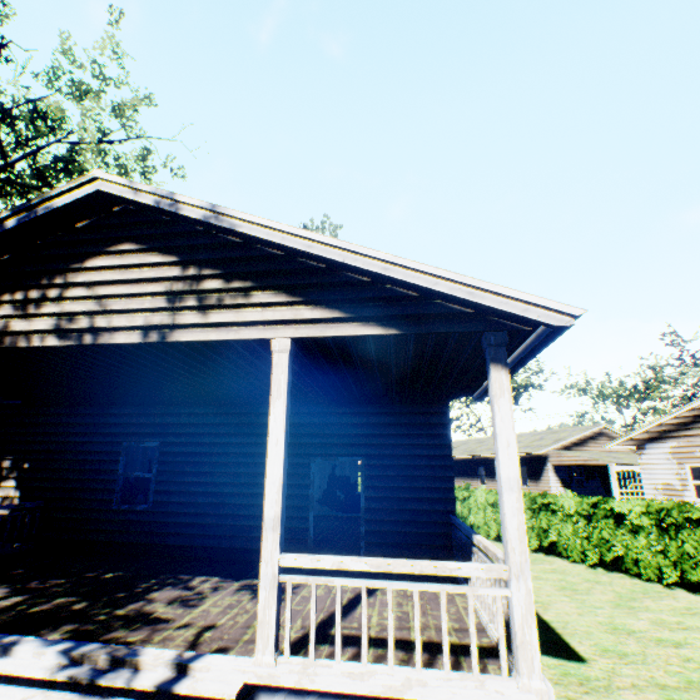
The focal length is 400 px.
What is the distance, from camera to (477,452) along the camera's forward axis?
35253 mm

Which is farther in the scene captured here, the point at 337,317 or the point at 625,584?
the point at 625,584

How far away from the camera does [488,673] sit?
4125mm

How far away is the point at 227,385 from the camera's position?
7577 millimetres

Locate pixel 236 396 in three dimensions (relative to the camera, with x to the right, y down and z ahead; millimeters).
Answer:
(-2541, 1031, 8738)

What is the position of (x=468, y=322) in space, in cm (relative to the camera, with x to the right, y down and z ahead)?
(136, -31, 470)

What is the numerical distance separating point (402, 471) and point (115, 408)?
753cm

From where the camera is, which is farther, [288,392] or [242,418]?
[242,418]

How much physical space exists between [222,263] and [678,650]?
1015 cm

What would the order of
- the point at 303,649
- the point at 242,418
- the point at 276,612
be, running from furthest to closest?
the point at 242,418 → the point at 303,649 → the point at 276,612

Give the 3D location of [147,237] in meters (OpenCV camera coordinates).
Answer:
(-2.89, -1.60, 5.57)

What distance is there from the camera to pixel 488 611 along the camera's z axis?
5.38 metres

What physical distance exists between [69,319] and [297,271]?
323 centimetres

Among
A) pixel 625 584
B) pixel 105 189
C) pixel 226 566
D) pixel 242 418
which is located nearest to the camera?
pixel 105 189

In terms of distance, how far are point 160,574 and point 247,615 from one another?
2991mm

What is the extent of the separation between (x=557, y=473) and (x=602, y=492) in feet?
13.2

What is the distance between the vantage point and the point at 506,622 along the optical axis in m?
4.45

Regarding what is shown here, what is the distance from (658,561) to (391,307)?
12.7 m

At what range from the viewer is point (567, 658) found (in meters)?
6.87

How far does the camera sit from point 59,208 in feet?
17.3

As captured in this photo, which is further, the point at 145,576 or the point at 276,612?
the point at 145,576

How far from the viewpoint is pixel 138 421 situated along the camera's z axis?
10.1 m

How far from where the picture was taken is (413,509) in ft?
28.9
